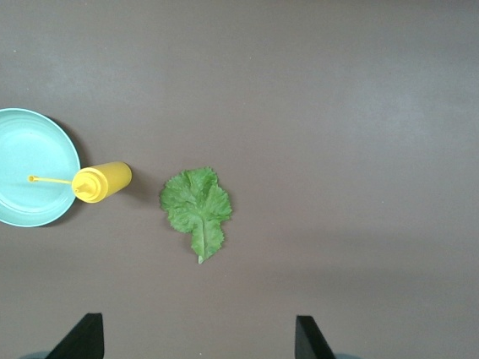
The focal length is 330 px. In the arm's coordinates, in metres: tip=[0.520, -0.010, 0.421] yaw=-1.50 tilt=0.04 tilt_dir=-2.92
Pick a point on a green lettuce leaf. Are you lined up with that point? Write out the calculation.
Green lettuce leaf: pixel (194, 202)
Where the gripper would land: (214, 201)
Error right in the image ≈ -0.034 m
Error up in the image ≈ -0.003 m
Image right, in the arm's axes = (cos(yaw), sin(yaw)) = (cos(-1.50), sin(-1.50)) = (0.071, -0.997)
Image up, in the arm's axes = (-sin(yaw), cos(yaw)) = (0.997, 0.071)
Move = error right × image right + error up × image up = -0.034 × (0.071, -0.997) + (-0.003) × (0.997, 0.071) = (-0.005, 0.034) m
New position = tip + move = (0.520, -0.010) + (-0.005, 0.034) = (0.515, 0.024) m
Length of the move = √((-0.005)² + 0.034²) = 0.034 m
Lined up (within 0.02 m)? 0.034 ≥ 0.02, so no
